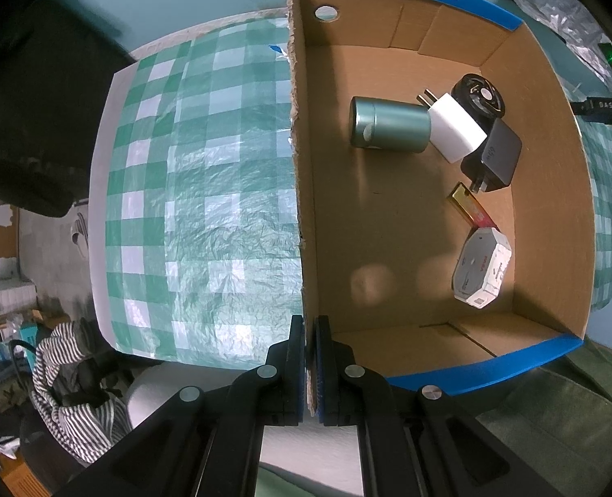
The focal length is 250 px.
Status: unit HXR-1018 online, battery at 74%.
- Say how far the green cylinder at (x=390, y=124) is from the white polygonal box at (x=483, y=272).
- ~13.6 cm
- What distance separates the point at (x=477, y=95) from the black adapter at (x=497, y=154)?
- ~7.2 cm
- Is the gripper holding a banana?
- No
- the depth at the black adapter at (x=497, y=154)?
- ~16.2 cm
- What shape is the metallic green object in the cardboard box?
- It is a cylinder.
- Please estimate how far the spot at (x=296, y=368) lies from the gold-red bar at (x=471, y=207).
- ~21.4 cm
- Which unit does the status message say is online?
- The unit online is HXR-1018.
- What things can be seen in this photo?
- Cardboard box, green cylinder, plug adapters, small white box, checked tablecloth, striped cloth, gripper
